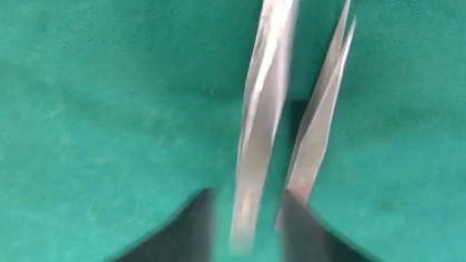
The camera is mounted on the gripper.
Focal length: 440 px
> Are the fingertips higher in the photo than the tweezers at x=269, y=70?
No
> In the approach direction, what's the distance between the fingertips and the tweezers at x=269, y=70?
Around 18 millimetres
